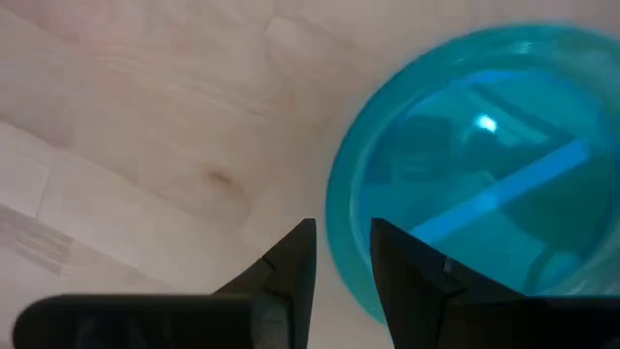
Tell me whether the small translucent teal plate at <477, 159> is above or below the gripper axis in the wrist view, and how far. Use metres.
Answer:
0.014 metres up
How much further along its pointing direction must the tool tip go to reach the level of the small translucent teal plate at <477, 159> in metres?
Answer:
around 0.036 metres
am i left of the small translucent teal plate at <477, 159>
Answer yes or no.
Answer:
yes
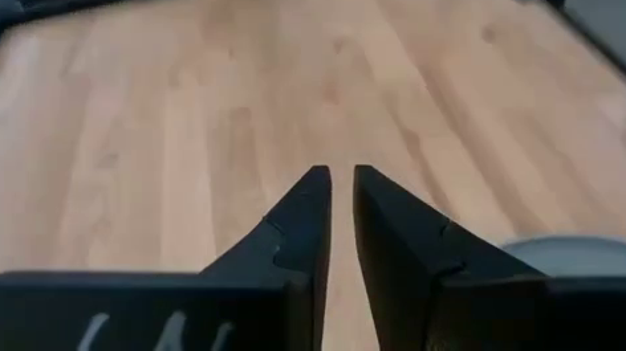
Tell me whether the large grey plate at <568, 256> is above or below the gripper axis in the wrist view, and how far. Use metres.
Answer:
0.149 metres down
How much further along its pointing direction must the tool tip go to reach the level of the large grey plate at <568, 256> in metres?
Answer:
around 0.165 metres
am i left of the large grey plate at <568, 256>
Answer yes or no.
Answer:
yes
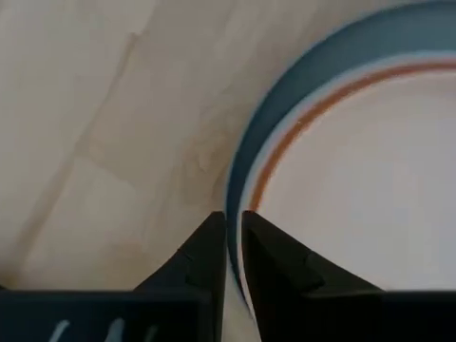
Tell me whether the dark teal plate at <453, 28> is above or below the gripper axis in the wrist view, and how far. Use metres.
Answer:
0.077 metres up
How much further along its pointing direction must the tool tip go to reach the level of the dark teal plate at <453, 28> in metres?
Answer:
around 0.116 metres
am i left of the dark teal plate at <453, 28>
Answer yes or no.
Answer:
yes
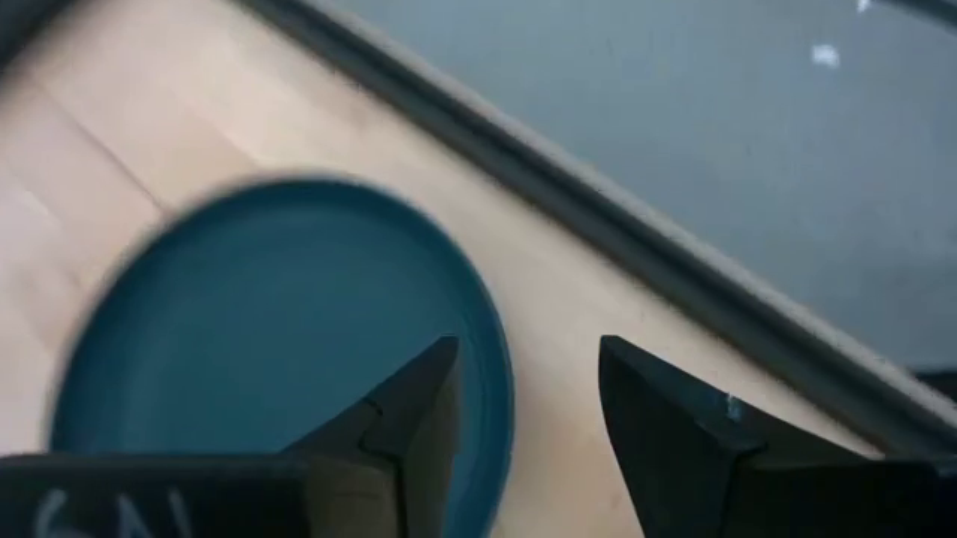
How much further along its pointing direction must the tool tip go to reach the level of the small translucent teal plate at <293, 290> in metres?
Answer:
around 0.092 metres
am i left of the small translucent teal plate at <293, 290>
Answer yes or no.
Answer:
no
